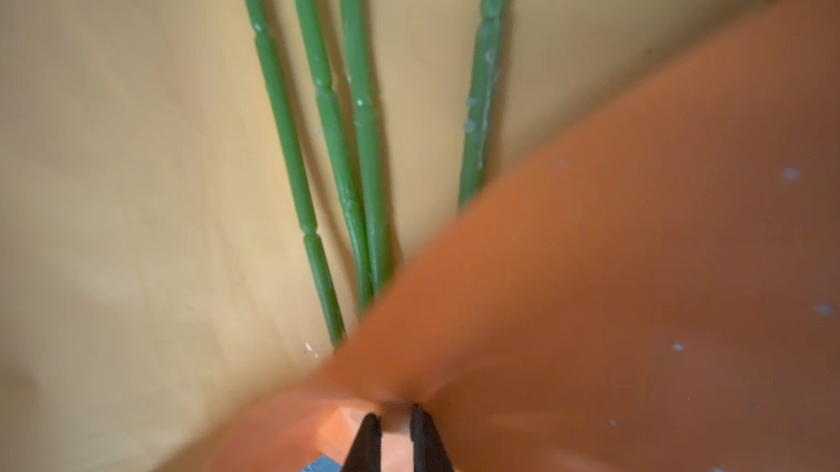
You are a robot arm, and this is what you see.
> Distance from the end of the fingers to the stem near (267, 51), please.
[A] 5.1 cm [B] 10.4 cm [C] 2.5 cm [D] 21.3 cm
[B] 10.4 cm
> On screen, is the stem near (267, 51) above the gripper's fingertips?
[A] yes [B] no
[A] yes
